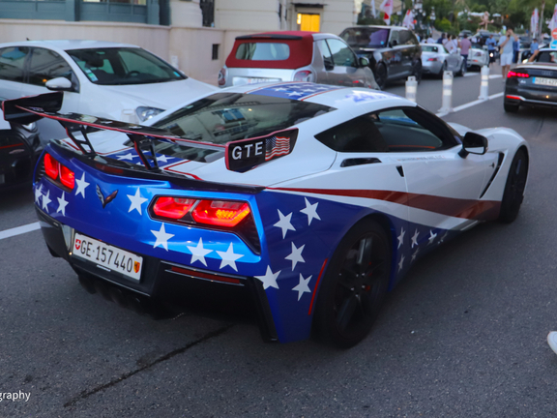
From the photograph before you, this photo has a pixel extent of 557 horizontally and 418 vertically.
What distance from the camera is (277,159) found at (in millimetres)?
3090

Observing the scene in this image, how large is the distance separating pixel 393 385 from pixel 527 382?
670mm

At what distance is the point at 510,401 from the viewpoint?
2.95m

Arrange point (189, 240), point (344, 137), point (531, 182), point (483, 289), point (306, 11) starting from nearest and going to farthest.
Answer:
point (189, 240) < point (344, 137) < point (483, 289) < point (531, 182) < point (306, 11)

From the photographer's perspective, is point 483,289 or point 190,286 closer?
point 190,286

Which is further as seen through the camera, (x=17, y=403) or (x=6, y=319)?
(x=6, y=319)

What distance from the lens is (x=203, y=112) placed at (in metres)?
4.00

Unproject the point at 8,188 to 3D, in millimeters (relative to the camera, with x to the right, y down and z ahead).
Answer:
(-2440, -188, 5780)

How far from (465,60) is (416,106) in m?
21.5

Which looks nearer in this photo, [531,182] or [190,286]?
[190,286]

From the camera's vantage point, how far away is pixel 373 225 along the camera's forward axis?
11.2 ft

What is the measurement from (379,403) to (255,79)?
29.7ft

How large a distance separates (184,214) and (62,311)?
4.71 ft

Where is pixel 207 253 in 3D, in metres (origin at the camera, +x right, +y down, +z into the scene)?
(-0.31, 0.19, 2.77)

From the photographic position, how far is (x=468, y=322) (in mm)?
3773

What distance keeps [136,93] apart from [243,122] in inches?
159

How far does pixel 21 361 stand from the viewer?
322cm

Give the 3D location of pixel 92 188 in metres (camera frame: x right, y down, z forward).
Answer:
(-0.89, -0.10, 3.06)

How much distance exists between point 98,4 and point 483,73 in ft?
35.0

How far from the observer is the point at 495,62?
126ft

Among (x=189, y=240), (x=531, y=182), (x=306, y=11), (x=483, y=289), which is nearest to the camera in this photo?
(x=189, y=240)

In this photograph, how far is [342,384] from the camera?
10.1 feet

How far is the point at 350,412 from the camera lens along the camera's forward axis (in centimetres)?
285
